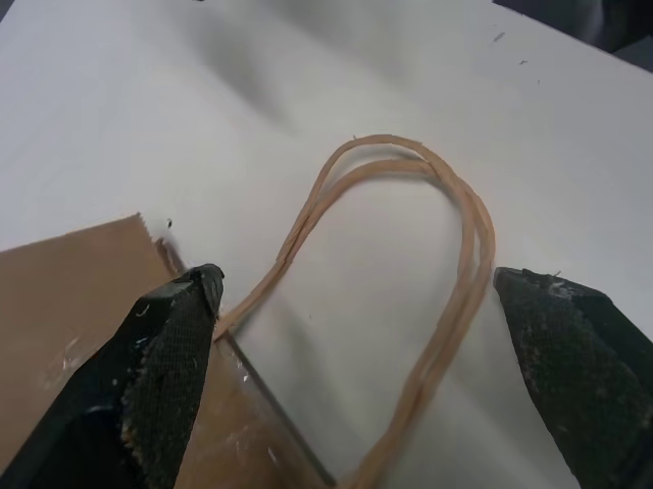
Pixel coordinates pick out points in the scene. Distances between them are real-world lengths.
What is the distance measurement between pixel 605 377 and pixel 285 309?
0.296ft

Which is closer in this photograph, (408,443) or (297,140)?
(408,443)

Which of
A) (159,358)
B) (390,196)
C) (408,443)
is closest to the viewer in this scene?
(159,358)

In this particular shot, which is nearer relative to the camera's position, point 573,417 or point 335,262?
point 573,417

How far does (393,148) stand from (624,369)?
0.295 feet

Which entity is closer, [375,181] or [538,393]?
[538,393]

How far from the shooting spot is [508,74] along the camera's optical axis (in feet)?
0.40

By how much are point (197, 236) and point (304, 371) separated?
0.237 feet

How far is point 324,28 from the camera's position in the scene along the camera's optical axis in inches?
6.44

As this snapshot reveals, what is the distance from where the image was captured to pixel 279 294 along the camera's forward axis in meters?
0.14

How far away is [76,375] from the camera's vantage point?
0.06 m

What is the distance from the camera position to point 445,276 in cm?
11.0

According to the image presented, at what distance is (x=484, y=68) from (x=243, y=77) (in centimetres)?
10.3

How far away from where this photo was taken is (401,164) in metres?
0.13

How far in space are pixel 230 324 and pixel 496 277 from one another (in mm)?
88

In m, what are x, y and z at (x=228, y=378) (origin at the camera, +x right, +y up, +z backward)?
(-0.033, -0.044, -0.132)

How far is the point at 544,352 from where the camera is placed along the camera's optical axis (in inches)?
3.14

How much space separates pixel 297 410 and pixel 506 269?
7.2 centimetres

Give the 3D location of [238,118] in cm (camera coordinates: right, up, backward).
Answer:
(-3.8, 5.5, -17.1)

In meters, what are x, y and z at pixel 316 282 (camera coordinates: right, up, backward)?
(-0.003, -0.012, -0.130)

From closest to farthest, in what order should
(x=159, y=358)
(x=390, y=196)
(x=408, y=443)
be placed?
(x=159, y=358)
(x=408, y=443)
(x=390, y=196)

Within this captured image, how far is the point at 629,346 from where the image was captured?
63mm

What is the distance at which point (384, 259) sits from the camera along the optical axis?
12.1 centimetres
